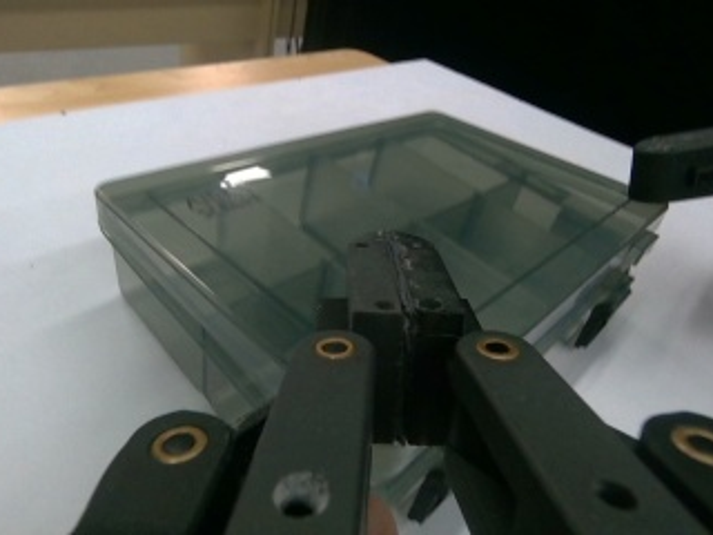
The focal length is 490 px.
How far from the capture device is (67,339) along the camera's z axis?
0.17m

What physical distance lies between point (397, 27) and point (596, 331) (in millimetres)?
1180

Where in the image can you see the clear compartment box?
(310, 210)

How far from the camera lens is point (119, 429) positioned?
5.71 inches

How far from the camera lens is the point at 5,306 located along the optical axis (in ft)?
0.56

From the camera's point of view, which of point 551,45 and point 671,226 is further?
point 551,45

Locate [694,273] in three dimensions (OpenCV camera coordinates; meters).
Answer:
(0.202, 0.003, 0.296)

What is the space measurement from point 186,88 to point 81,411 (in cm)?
33.8

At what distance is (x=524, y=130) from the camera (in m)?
0.43

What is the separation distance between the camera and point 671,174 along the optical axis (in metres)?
0.20

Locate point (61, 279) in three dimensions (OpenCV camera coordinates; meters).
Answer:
(-0.117, 0.005, 0.186)

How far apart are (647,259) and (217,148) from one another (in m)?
0.27

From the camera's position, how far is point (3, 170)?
0.762 ft

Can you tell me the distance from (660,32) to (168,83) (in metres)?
0.79

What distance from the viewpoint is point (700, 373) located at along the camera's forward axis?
22.5cm

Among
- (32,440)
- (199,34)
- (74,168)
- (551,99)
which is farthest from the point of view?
(199,34)

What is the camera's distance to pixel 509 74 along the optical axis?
40.04 inches

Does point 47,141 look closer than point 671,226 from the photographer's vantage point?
Yes
